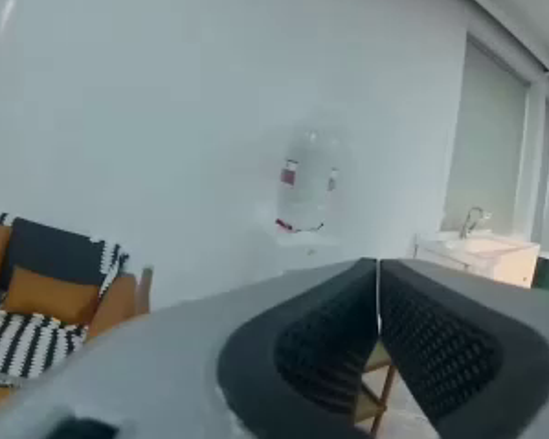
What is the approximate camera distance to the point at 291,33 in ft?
3.97

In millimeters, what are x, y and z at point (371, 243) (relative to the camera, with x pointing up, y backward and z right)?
(-165, -1663, 572)

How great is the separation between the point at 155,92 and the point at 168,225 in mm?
575

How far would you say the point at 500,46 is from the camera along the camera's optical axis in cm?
166.2

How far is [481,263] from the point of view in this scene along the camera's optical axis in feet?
4.35

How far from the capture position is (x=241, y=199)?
1.39 m

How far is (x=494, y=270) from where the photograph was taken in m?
1.40

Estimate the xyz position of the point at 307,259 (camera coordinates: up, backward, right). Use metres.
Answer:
(-0.171, -1.216, 0.133)

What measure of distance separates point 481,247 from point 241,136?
1921 millimetres

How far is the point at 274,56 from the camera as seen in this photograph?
4.035 ft

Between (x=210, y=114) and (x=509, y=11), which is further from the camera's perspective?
(x=509, y=11)

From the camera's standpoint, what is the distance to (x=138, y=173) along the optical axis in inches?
48.90

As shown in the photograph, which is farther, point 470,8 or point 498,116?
point 498,116

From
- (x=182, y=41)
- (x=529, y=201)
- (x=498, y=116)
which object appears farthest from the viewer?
(x=529, y=201)

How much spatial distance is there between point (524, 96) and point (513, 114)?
44.2cm

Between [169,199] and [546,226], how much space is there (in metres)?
4.25

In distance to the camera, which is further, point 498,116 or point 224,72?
point 498,116

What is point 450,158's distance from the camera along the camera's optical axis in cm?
172.0

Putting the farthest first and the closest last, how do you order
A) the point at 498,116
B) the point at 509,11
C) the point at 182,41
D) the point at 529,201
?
the point at 529,201
the point at 498,116
the point at 509,11
the point at 182,41

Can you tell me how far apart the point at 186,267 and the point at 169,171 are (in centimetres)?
44.2

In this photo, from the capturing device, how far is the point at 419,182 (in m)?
1.67

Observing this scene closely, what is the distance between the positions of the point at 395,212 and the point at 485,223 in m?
1.19

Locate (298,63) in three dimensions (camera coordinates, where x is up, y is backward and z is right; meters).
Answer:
(0.773, -1.265, 0.081)
